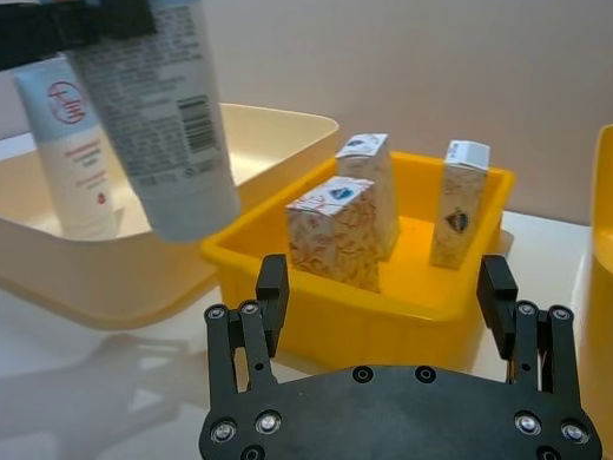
Need to know how long the small white carton at pixel (x=467, y=159) is before moving on. Answer in centimetres. Tell me briefly. Answer: Approximately 11.0 cm.
How wide is the small white carton at pixel (x=467, y=159) where the fingers would close on it in centimetres? Answer in a sentence. Answer: I'd say 3.2 cm.
